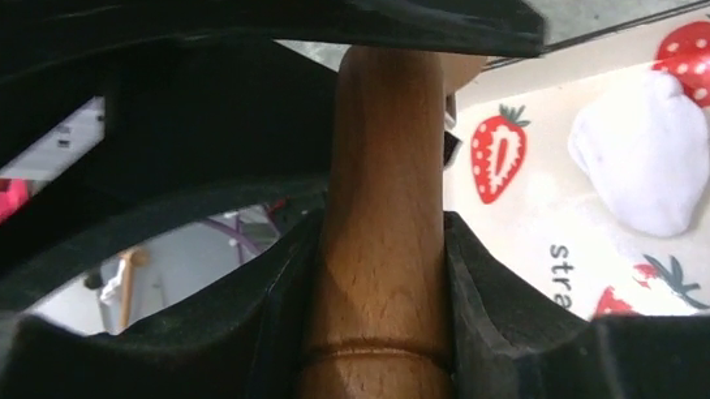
Operator: How wide must the gripper open to fit around the dough at column 637, row 145 (millimeters)? A rough figure will do. Reply in plain English.
Robot: To grasp the dough at column 637, row 145, the gripper must open about 70 mm.
Operator: Which has more distance from the camera: the rolling pin at column 375, row 397 or the dough at column 637, row 145? Reply in plain English.
Robot: From the camera's viewpoint, the farther of the dough at column 637, row 145 and the rolling pin at column 375, row 397 is the dough.
